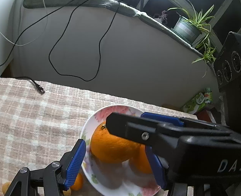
camera-to-surface at (132, 15) distance = 347 millimeters
the surface at (67, 118) compared to the surface at (102, 142), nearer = the surface at (102, 142)
the surface at (202, 119) or the surface at (84, 191) in front = the surface at (84, 191)
farther object (the surface at (204, 70) | the floral white plate at (118, 194)) = the surface at (204, 70)
the large orange at (112, 147) distance to camera = 136 millimeters
Euclidean distance the large orange at (112, 147) to the floral white plate at (118, 194) = 76 millimeters
the surface at (22, 144) distance from lens = 127 millimeters
